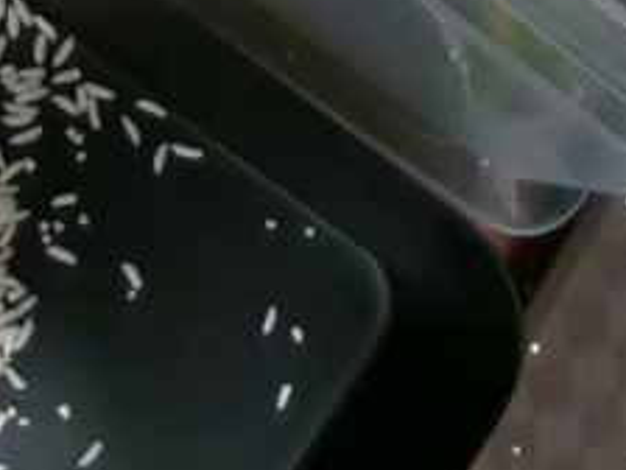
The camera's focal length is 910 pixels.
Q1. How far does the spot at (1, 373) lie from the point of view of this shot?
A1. It's 185 millimeters away.

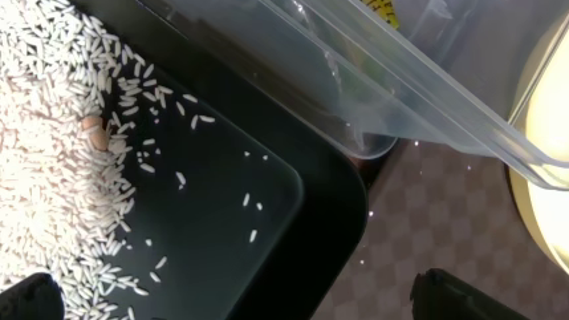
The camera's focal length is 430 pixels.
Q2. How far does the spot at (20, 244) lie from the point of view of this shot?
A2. It's 166 millimeters away.

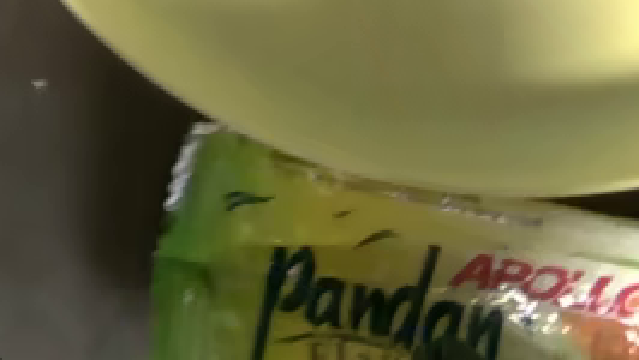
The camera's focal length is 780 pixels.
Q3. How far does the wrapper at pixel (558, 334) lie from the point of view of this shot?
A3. It's 139 millimeters away.

